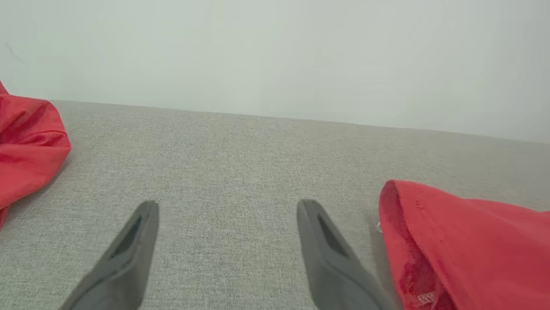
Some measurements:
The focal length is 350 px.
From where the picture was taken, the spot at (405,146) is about 17 inches away.
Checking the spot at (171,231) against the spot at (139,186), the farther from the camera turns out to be the spot at (139,186).
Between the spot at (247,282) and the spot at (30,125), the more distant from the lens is the spot at (30,125).
